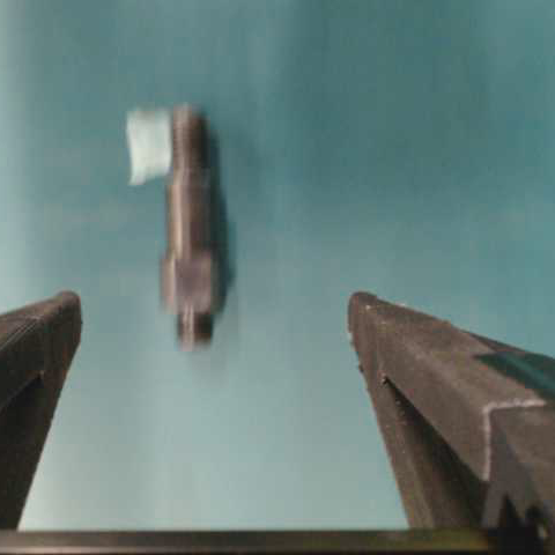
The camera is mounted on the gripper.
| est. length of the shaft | 71 mm |
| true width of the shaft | 12 mm |
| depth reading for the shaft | 215 mm |
